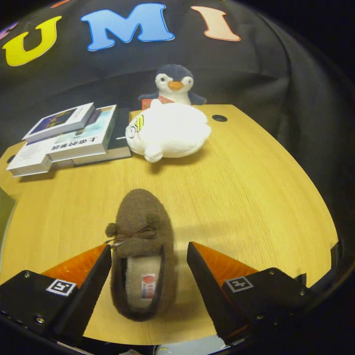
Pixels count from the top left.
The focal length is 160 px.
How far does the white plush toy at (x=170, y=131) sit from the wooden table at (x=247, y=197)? about 8 in
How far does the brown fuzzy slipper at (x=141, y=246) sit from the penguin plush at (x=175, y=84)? about 15 in
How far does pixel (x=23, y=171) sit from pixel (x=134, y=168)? about 13 in
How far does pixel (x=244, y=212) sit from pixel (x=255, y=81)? about 26 in
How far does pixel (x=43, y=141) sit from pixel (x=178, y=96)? about 16 in
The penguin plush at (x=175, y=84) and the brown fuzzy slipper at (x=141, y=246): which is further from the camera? the penguin plush
